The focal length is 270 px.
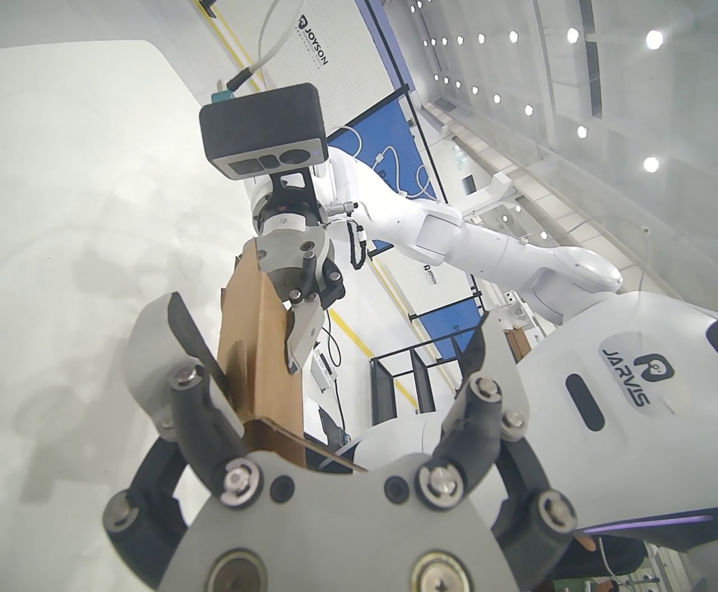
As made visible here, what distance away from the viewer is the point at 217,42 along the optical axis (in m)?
1.999

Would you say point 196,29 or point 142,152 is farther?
point 196,29

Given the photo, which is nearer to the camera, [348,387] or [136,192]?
[136,192]

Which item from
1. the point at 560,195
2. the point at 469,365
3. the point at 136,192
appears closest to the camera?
the point at 469,365

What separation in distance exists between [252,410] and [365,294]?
2.815 m

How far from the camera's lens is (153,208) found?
34.1 centimetres

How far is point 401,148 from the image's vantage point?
268.3 cm

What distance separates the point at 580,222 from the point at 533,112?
200.3 centimetres

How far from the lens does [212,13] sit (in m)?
2.051

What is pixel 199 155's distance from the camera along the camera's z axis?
1.497ft

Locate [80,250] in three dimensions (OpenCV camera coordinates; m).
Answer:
(-0.258, -0.049, 0.249)

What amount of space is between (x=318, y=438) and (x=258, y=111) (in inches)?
34.46

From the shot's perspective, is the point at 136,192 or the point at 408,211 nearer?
the point at 136,192

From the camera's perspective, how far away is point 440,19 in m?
4.668

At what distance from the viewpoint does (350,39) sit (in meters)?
2.134

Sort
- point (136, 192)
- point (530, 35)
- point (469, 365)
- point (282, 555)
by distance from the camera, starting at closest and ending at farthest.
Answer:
point (282, 555)
point (469, 365)
point (136, 192)
point (530, 35)

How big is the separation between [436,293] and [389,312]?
0.957m

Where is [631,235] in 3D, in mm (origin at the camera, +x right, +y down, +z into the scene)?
(4131, -932, 3536)

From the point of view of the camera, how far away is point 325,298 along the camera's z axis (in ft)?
0.640

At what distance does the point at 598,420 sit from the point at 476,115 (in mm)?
6994

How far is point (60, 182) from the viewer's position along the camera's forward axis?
0.813 ft

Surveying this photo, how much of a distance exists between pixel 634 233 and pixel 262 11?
519.4 centimetres

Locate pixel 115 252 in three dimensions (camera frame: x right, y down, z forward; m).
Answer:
(-0.247, -0.053, 0.281)
